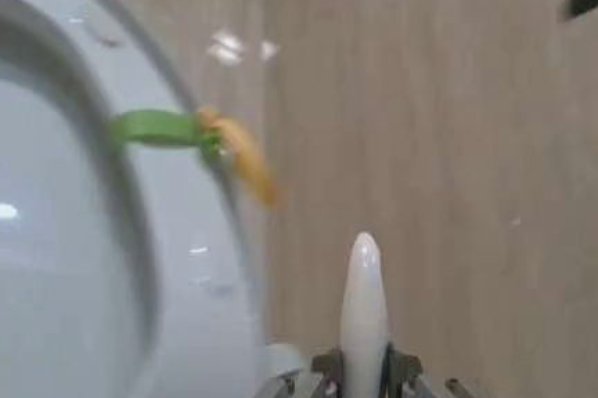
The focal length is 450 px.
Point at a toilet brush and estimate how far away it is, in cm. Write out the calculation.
Position in the image: (361, 307)
Edge pixels: (341, 326), (388, 326)
Apparent size = 388 - 341 = 47 px
Physical size: about 2.2 cm
Distance = focal length * physical size / apparent size = 450 * 2.2 / 47 = 21.1 cm
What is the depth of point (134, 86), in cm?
41.4
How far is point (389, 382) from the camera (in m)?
0.197
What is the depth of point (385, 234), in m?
0.695
